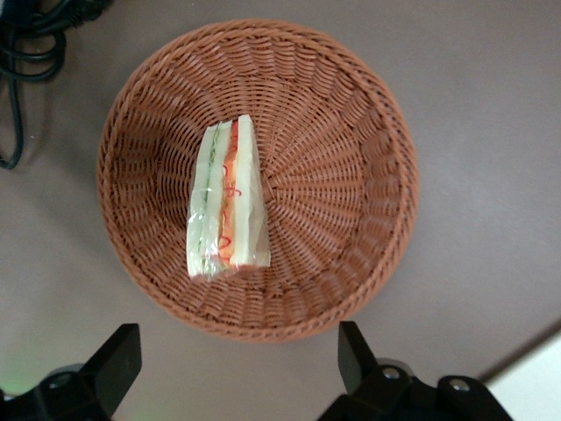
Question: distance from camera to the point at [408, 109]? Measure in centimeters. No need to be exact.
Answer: 33 centimeters

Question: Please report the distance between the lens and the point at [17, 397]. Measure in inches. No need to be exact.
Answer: 4 inches

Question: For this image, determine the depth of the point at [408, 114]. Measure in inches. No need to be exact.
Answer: 13 inches

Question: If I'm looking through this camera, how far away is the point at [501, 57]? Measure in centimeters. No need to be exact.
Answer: 32 centimeters

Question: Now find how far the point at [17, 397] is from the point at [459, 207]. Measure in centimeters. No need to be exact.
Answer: 36 centimeters

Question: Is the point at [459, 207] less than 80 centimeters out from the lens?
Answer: yep

